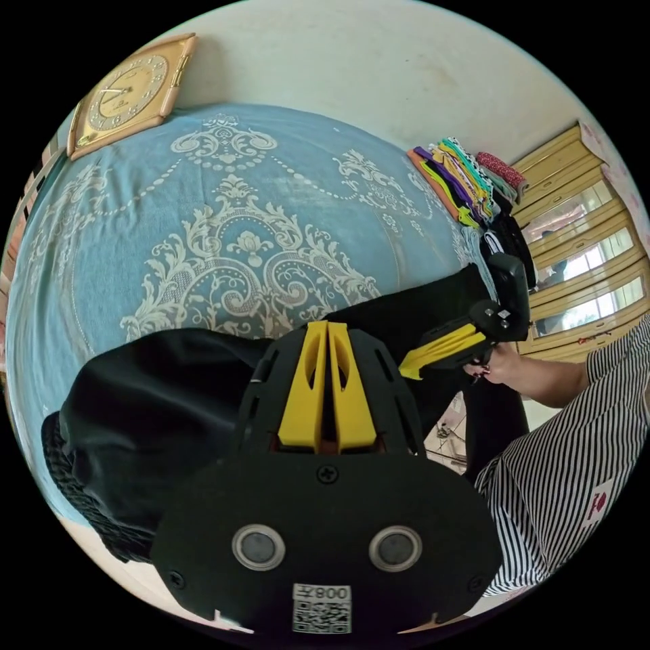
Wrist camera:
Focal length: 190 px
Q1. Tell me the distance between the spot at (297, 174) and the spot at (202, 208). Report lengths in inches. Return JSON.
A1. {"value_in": 9.1}

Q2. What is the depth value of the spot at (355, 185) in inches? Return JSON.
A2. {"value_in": 16.6}

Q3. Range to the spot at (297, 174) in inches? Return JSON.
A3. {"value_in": 13.5}

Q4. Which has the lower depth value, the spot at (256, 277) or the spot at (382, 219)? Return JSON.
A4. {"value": "spot at (256, 277)"}

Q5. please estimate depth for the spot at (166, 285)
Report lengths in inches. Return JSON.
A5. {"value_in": 7.7}

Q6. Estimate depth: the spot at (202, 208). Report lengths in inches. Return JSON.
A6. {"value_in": 9.4}

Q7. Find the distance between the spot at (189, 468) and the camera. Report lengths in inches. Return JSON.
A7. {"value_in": 5.3}

